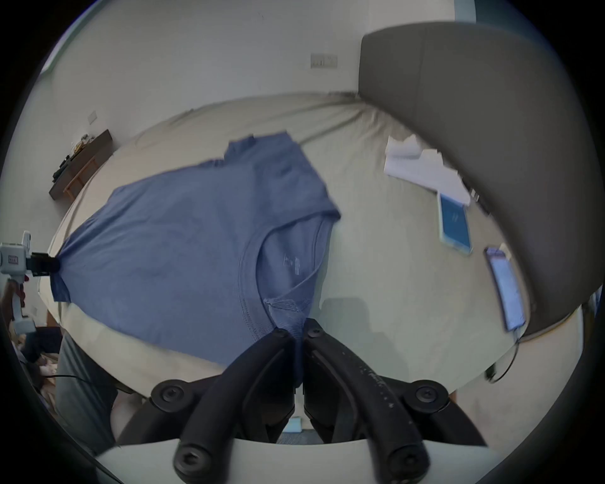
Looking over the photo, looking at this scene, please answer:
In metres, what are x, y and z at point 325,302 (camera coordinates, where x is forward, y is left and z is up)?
(0.188, -0.024, -0.066)

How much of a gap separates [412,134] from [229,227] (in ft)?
2.183

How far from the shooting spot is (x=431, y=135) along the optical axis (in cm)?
39.9

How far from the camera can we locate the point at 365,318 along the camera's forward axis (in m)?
0.177

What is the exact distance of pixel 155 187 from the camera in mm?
299

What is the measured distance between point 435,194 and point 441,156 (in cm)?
23.1

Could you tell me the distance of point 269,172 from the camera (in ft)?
0.968

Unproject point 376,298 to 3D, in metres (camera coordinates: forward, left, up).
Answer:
(0.188, -0.084, -0.064)

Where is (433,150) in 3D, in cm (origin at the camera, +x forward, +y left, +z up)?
(37.0, -36.8, 25.9)

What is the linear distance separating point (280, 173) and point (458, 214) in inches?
13.61

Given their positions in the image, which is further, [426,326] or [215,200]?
[215,200]

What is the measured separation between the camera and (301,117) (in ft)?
1.706

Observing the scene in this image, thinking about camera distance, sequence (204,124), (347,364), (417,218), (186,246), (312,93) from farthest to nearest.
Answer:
(312,93)
(204,124)
(417,218)
(186,246)
(347,364)

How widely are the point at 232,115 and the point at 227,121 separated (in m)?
0.100

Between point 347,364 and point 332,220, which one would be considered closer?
point 347,364

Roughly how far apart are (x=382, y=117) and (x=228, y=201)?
2.373 feet

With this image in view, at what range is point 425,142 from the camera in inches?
17.21

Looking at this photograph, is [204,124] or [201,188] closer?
[201,188]

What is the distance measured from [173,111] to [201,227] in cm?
146.5

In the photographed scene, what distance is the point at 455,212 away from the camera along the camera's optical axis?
10.22 inches

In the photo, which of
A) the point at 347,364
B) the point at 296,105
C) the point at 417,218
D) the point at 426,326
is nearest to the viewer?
the point at 347,364

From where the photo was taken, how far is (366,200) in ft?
0.900

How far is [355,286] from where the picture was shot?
0.197 meters
